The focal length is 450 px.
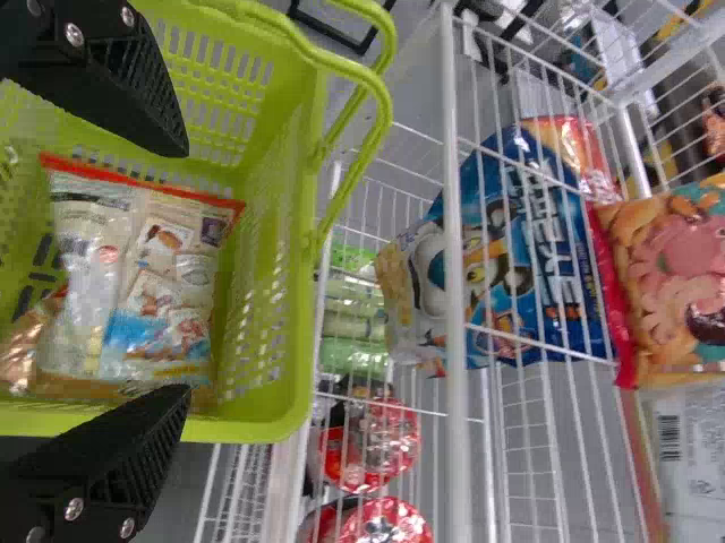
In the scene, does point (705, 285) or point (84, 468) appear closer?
point (84, 468)

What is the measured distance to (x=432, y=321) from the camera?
0.504 metres

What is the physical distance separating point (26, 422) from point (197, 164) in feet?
1.136

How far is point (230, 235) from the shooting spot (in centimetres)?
50.4

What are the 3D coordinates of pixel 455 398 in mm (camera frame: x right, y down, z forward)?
(51, 75, 256)

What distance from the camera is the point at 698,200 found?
1.069 feet

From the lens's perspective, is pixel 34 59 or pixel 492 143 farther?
pixel 492 143

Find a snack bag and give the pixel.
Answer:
[159, 289]

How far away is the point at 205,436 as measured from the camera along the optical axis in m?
0.265

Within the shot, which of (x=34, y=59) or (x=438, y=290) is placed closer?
(x=34, y=59)

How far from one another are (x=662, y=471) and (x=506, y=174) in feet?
0.998

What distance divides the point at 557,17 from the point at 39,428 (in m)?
3.722

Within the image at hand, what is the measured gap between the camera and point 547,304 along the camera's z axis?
42.0 cm

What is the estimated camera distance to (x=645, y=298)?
327mm

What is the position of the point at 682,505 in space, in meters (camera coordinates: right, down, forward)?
(0.198, 0.149, 0.279)

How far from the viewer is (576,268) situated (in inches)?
16.63

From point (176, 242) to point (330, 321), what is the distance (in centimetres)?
38.5

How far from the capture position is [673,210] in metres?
0.334
